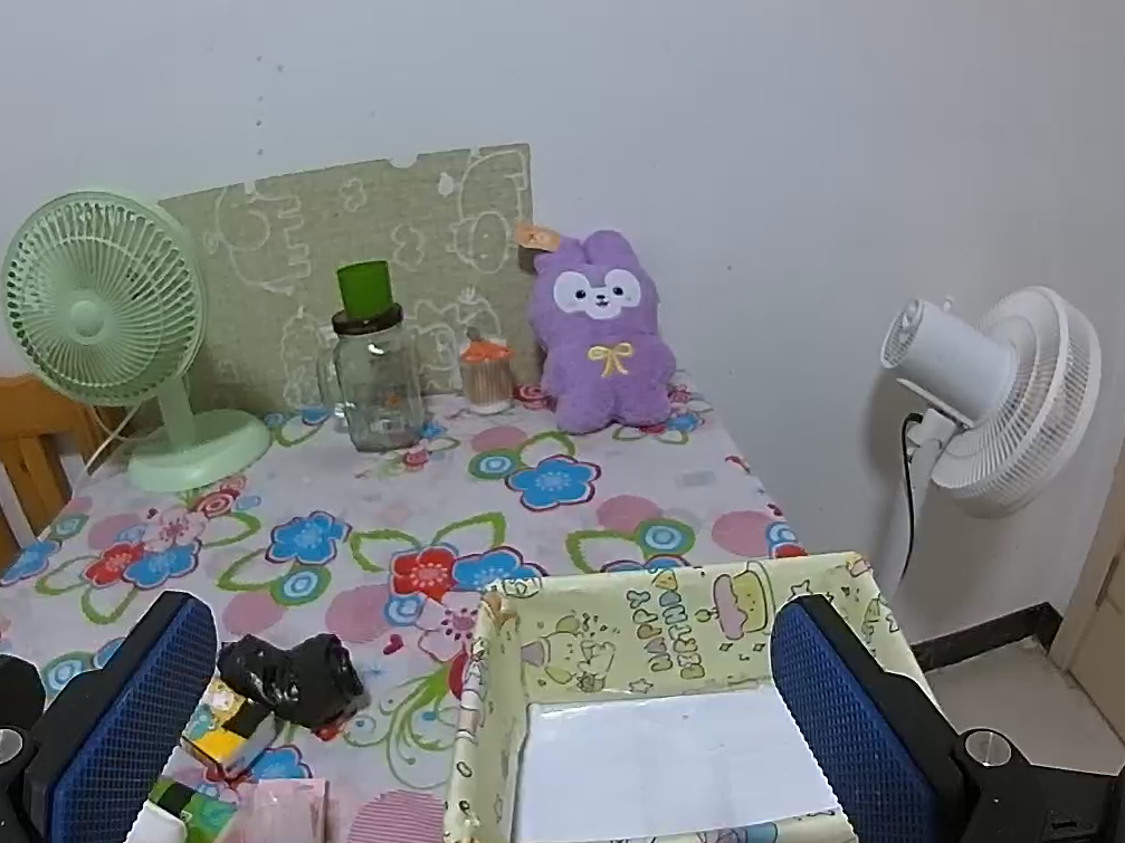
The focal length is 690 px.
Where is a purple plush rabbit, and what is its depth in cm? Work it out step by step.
Position in the image: (593, 308)
Opposite edges: (542, 345), (657, 320)
Span in the image = sqrt((657 - 542)**2 + (345 - 320)**2) = 118 px
Actual span ~ 12.2 cm
Distance = focal length * actual span / span in the image = 690 * 12.2 / 118 = 71.3 cm
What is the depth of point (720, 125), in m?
0.710
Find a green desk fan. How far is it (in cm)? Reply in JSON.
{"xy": [103, 293], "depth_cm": 53.9}
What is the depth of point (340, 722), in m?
0.375
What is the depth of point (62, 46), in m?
0.638
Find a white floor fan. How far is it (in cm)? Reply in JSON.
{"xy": [1009, 389], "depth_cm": 61.9}
